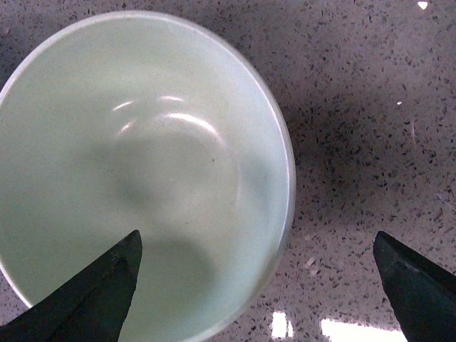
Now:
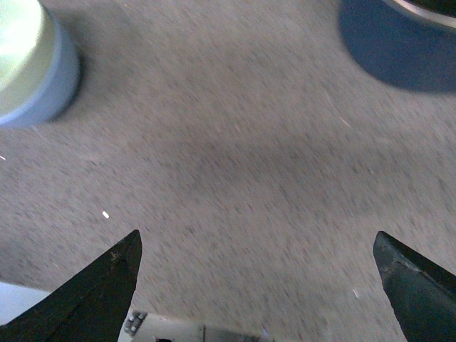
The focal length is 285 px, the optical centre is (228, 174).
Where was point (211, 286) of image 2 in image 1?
out of view
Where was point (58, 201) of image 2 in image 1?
out of view
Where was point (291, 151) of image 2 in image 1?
hidden
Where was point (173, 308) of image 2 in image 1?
out of view
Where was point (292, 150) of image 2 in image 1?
hidden
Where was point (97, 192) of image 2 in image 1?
out of view
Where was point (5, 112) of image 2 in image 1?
out of view
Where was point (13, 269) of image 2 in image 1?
out of view
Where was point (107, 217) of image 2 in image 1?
out of view
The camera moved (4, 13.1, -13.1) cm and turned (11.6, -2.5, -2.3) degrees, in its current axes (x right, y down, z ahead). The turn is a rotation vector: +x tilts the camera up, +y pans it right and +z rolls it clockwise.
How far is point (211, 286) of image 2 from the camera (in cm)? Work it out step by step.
Same point in image 1: out of view, so can't triangulate
Depth by eye ≈ 24.5 cm
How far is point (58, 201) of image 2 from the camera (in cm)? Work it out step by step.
Same point in image 1: out of view, so can't triangulate
Depth by eye ≈ 29.7 cm
